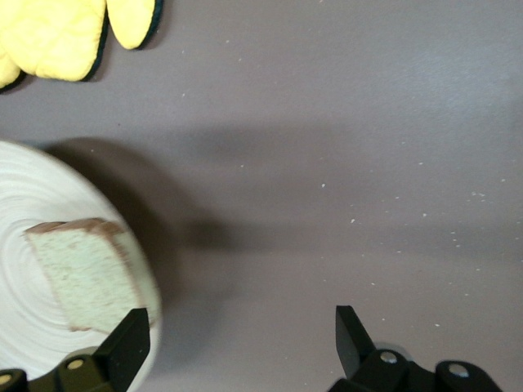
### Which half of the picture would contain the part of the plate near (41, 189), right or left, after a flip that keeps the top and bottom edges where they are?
Right

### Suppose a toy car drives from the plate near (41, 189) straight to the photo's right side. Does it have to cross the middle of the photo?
Yes

